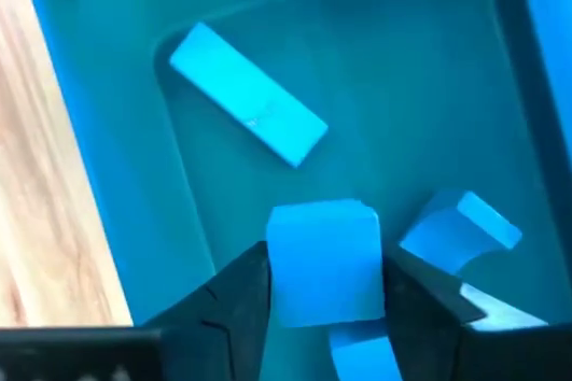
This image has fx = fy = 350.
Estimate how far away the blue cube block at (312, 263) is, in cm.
9.2
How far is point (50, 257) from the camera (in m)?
0.182
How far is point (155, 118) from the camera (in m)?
0.167
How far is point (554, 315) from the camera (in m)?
0.173
